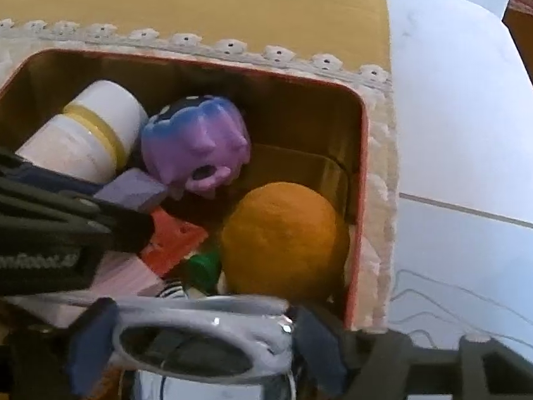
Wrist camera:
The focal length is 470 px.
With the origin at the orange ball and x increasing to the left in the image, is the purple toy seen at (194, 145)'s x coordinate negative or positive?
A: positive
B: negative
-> A
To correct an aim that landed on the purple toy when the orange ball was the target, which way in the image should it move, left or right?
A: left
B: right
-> B
